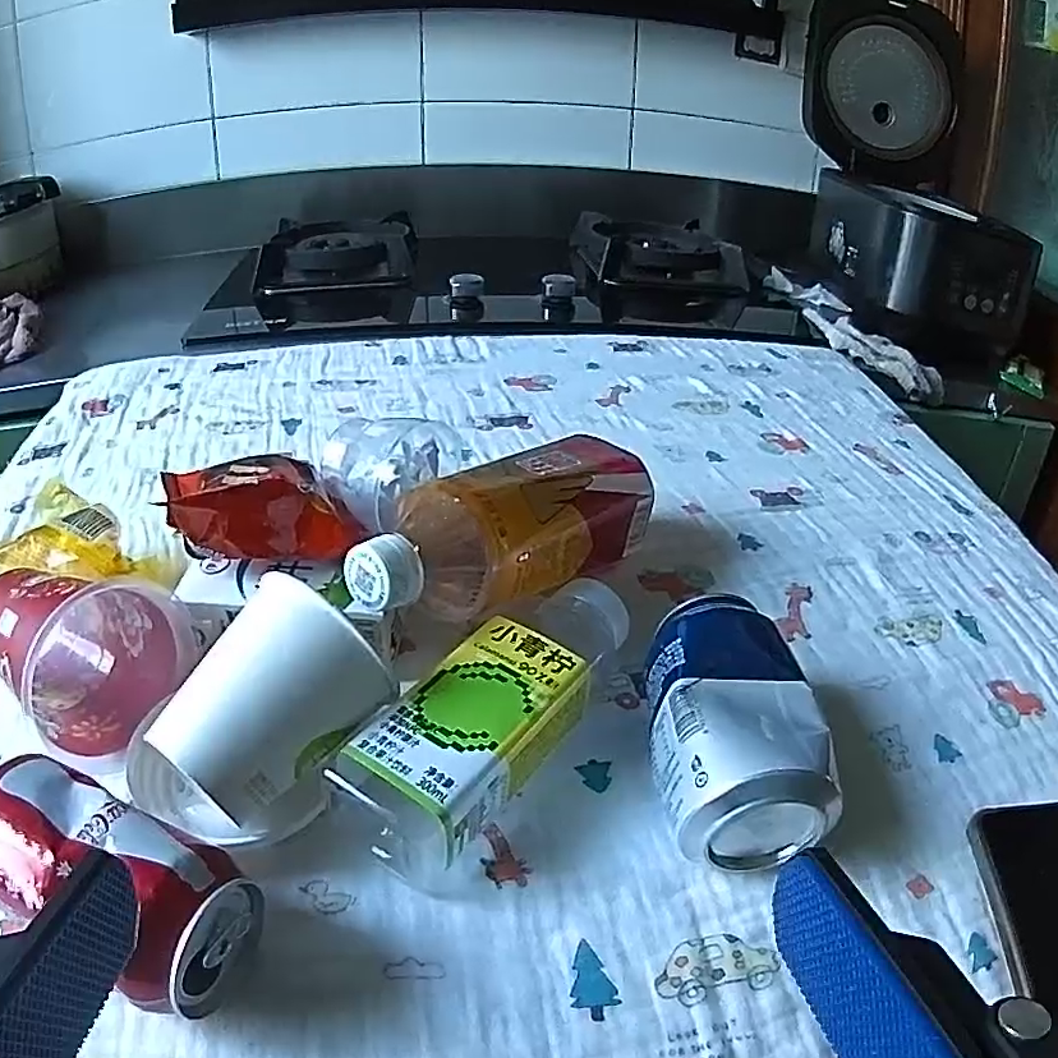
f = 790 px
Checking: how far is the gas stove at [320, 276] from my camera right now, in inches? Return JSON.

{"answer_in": 35.4}

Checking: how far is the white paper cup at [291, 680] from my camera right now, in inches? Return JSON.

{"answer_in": 11.2}

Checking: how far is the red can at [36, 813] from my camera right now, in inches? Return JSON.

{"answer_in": 9.6}

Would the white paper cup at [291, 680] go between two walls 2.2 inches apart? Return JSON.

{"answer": false}

